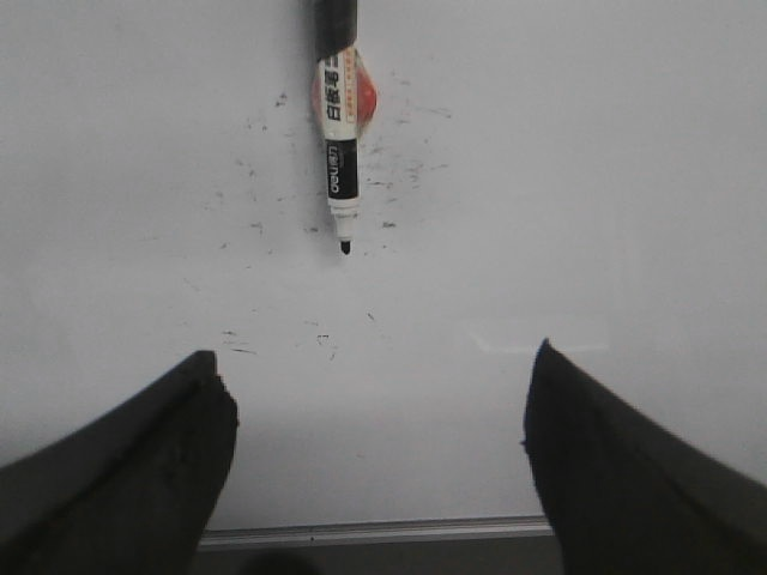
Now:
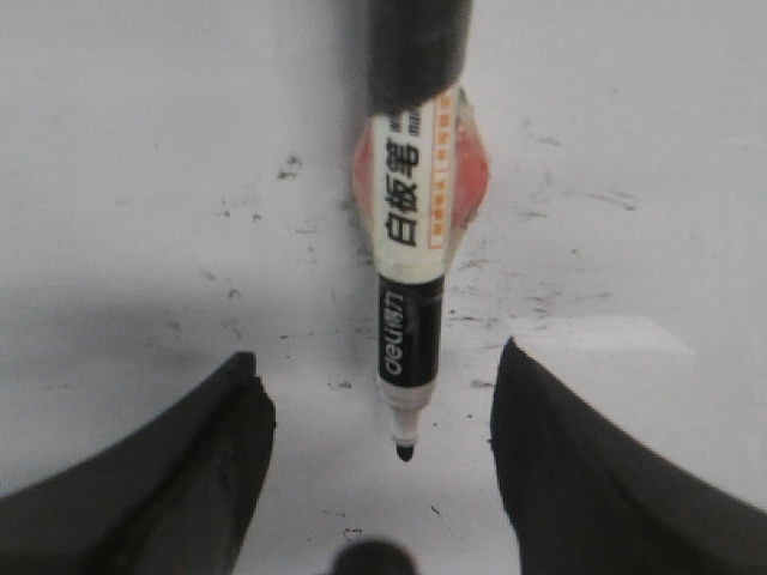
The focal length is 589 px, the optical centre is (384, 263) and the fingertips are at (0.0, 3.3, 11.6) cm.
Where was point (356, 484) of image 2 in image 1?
[323, 300]
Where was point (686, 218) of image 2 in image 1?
[477, 120]
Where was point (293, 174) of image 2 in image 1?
[282, 103]
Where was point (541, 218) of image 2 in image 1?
[406, 123]
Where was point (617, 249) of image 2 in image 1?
[447, 139]
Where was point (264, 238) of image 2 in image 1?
[268, 140]
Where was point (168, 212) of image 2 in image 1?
[219, 126]
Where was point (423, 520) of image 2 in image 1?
[364, 325]
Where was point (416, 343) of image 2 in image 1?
[344, 173]
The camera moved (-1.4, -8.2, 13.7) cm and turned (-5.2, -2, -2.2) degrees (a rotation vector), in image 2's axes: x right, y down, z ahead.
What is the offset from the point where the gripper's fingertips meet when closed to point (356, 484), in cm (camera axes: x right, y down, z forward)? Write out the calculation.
Match in image 1: (323, 300)
Lens distortion: small
With the camera's turn undone = (323, 300) rotated by (5.2, 2, 2.2) degrees = (343, 245)
Shift in y = 245 − 484 = -239 px
Pixels from centre = 245 − 263 = -18 px
Depth = (focal length × move down − pixels from centre × move ahead) ÷ shift = (589 × (-8.2) − (-18) × 13.7) ÷ (-239) = (-4829.8 − (-246.6)) ÷ (-239) = -4583.2 ÷ (-239) = 19.2 cm
Right of the camera = (x − centre x) × depth ÷ focal length = (356 − 384) × 19.2 ÷ 589 = -0.9 cm
Down from the camera = (y − centre y) × depth ÷ focal length = (484 − 263) × 19.2 ÷ 589 = 7.2 cm
From the fingertips = (right, down, depth) − fingertips = (-0.9, 7.2, 19.2) − (0.0, 3.3, 11.6) = (-0.9, 3.9, 7.6) cm
Between the fingers? no
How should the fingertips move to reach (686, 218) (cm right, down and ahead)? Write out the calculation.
Match in image 1: (477, 120)
Lens distortion: small
With the camera's turn undone = (477, 120) rotated by (5.2, 2, 2.2) degrees = (508, 65)
Shift in x = 508 − 686 = -178 px
Pixels from centre = 508 − 384 = 124 px
Depth = (focal length × move right − pixels from centre × move ahead) ÷ shift = (589 × (-1.4) − 124 × 13.7) ÷ (-178) = (-824.6 − 1698.8) ÷ (-178) = -2523.4 ÷ (-178) = 14.2 cm
Right of the camera = (x − centre x) × depth ÷ focal length = (686 − 384) × 14.2 ÷ 589 = 7.3 cm
Down from the camera = (y − centre y) × depth ÷ focal length = (218 − 263) × 14.2 ÷ 589 = -1.1 cm
From the fingertips = (right, down, depth) − fingertips = (7.3, -1.1, 14.2) − (0.0, 3.3, 11.6) = (7.3, -4.4, 2.6) cm
Between the fingers? no
